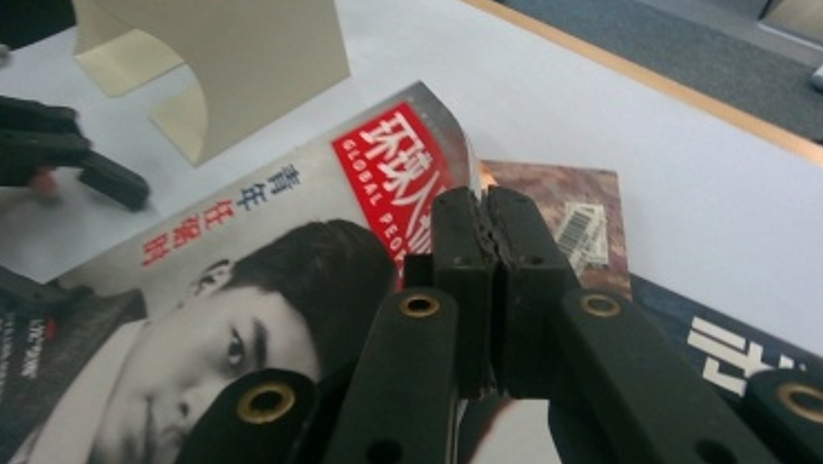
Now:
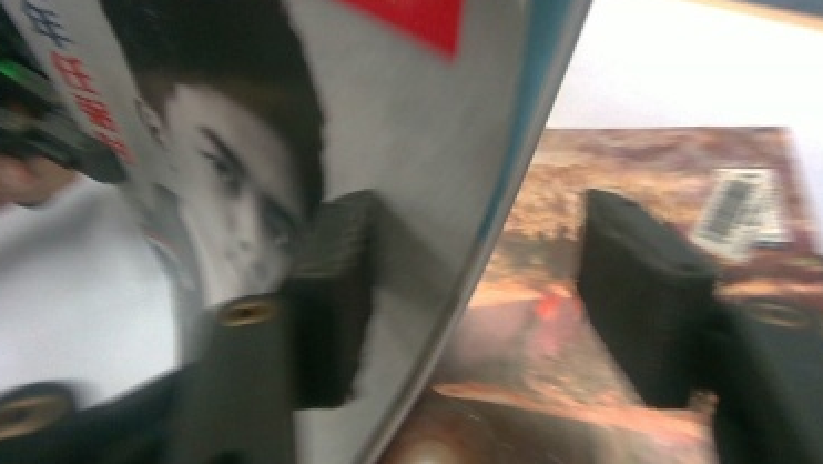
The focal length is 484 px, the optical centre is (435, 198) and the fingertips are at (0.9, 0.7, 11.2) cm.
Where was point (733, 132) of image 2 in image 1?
[579, 172]
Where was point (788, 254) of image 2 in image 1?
[609, 273]
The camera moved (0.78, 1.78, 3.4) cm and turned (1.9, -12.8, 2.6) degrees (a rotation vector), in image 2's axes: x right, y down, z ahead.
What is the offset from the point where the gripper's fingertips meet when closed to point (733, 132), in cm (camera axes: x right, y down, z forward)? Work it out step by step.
Match in image 1: (579, 172)
Lens distortion: small
Corrected for the turn = (579, 172) rotated by (-1.9, 12.8, -2.6) degrees = (706, 177)
Disparity in y = 177 - 132 = 45 px
Pixels from centre = 177 - 198 = -21 px
Depth = (focal length × move down - pixels from centre × move ahead) / disparity = (484 × 1.78 - (-21) × 3.4) / 45 = (861.52 - (-71.4)) / 45 = 932.92 / 45 = 20.7 cm
Right of the camera = (x - centre x) × depth / focal length = (733 - 435) × 20.7 / 484 = 12.7 cm
Down from the camera = (y - centre y) × depth / focal length = (132 - 198) × 20.7 / 484 = -2.8 cm
From the fingertips = (right, down, depth) - fingertips = (12.7, -2.8, 20.7) - (0.9, 0.7, 11.2) = (11.8, -3.5, 9.5) cm
If I closed now, would that point be between the fingertips? no
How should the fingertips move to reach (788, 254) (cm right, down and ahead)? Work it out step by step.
Match in image 1: (609, 273)
Lens distortion: small, but there's too little parallax to triangulate reliably
Depth by eye ≈ 16.8 cm
Right of the camera ≈ 12.4 cm
Down from the camera ≈ 1.9 cm
From the fingertips = (right, down, depth) - fingertips = (12.4, 1.9, 16.8) - (0.9, 0.7, 11.2) = (11.5, 1.2, 5.6) cm
If I closed now, would that point be between the fingertips? no
